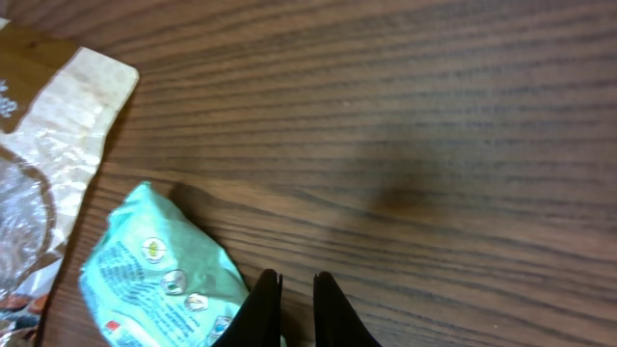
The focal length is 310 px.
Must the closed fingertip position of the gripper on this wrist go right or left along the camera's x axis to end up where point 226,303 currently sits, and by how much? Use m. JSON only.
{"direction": "left", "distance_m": 0.038}

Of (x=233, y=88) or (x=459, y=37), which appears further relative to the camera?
(x=233, y=88)

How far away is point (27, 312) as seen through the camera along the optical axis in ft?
0.639

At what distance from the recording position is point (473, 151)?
5.30 inches

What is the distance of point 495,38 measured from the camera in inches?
5.24

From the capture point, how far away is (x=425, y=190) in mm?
140

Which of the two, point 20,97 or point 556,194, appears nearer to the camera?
point 556,194

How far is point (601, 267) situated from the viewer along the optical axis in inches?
4.77

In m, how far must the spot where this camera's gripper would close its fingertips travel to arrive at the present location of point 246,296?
0.074

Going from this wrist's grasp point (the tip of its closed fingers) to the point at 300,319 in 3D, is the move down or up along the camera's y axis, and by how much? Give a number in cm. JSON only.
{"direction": "down", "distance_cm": 3.9}

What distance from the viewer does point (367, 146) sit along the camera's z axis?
0.148m

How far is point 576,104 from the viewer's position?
124 millimetres

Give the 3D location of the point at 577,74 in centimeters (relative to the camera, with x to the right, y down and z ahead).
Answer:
(10.9, -3.9, 12.5)

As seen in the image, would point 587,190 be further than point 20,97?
No

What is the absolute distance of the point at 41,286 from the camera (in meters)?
0.193

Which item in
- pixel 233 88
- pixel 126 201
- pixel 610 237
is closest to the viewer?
pixel 610 237

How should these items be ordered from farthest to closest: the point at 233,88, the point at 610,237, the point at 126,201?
the point at 233,88 > the point at 126,201 > the point at 610,237

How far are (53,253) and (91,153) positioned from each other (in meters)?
0.067

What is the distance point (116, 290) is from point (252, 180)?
0.082 m

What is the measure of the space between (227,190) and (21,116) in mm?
128

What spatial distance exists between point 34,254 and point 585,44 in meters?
0.299

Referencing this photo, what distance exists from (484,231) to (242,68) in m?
0.141

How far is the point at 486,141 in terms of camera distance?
0.133 metres

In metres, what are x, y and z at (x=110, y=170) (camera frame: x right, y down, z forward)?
(-0.121, -0.001, 0.193)

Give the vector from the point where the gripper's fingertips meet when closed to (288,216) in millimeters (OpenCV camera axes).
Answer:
(-8, -12, 64)

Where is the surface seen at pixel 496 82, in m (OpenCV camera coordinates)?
(0.081, -0.038, 0.133)

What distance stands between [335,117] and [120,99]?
12.8cm
